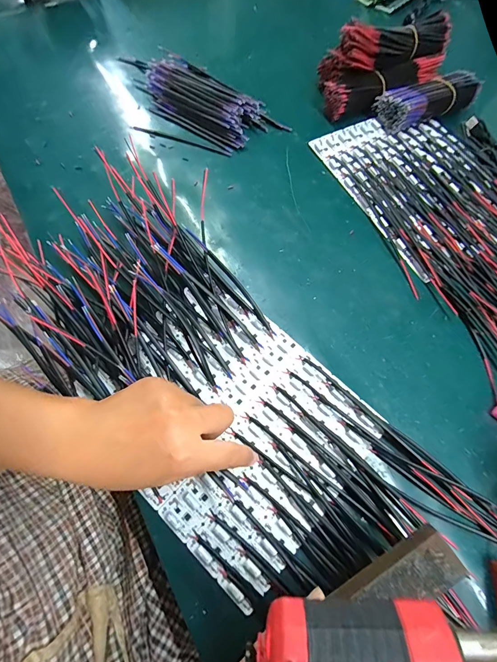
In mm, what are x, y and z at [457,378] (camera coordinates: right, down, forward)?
(215, 49, 338)

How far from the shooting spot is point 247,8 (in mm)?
560

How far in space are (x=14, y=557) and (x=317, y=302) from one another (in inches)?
13.80

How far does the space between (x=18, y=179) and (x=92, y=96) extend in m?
0.169

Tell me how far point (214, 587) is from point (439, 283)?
367mm

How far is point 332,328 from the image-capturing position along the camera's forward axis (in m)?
0.349

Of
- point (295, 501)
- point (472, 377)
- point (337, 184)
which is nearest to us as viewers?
point (295, 501)

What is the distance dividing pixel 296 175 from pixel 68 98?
0.339m

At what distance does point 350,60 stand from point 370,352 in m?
0.392

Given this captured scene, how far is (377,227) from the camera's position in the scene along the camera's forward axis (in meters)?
0.403

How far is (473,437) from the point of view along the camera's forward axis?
31.8 cm

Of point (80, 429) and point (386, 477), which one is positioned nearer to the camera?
point (80, 429)

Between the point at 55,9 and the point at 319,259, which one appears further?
the point at 55,9

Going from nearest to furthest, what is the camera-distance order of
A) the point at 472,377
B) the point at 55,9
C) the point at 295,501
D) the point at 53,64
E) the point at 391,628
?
the point at 391,628 → the point at 295,501 → the point at 472,377 → the point at 53,64 → the point at 55,9

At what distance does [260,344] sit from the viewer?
0.335m

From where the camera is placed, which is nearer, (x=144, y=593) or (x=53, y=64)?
(x=144, y=593)

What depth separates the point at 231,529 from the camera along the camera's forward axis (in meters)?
0.271

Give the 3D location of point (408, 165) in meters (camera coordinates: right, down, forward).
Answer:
(0.214, -0.220, 0.440)

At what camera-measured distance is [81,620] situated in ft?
0.951

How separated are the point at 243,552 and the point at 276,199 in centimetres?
37.7

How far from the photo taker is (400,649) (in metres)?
0.141

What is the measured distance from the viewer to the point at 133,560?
0.316m

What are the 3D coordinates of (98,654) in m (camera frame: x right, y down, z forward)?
(-0.132, 0.285, 0.286)
